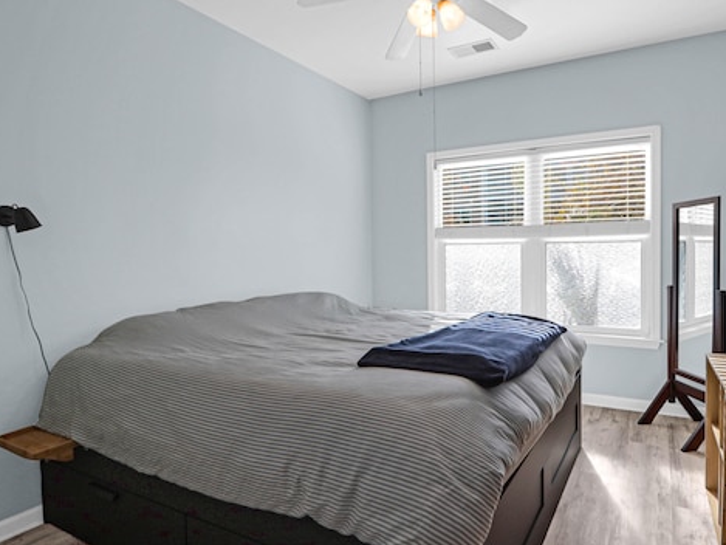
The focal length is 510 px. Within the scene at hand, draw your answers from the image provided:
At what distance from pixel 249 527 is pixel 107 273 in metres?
1.62

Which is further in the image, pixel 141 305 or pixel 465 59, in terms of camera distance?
pixel 465 59

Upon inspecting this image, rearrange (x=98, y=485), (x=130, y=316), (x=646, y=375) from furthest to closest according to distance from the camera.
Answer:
(x=646, y=375) → (x=130, y=316) → (x=98, y=485)

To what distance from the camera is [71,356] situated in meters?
2.37

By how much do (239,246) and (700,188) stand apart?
3.12 meters

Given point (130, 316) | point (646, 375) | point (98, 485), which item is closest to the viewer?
point (98, 485)

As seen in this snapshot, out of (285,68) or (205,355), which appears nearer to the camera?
(205,355)

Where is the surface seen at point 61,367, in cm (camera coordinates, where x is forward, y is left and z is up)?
(237, 131, -42)

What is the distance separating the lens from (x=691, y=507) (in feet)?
7.11

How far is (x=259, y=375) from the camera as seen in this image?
1.77 meters

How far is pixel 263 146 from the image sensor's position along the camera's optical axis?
3606mm

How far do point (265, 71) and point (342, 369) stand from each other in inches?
100

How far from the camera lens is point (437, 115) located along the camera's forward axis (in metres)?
4.30

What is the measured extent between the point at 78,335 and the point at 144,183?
0.85 meters

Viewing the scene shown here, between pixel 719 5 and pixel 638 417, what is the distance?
2.66 metres

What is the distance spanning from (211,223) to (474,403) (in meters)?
2.27

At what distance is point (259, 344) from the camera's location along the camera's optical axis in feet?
7.95

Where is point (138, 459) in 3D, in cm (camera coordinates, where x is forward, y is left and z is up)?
(189, 79, -66)

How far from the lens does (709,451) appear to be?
225cm

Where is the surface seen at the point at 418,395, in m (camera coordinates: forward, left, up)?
(1.46, -0.16, -0.36)

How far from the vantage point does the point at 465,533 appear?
122 centimetres

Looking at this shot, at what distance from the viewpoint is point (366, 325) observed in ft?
9.53
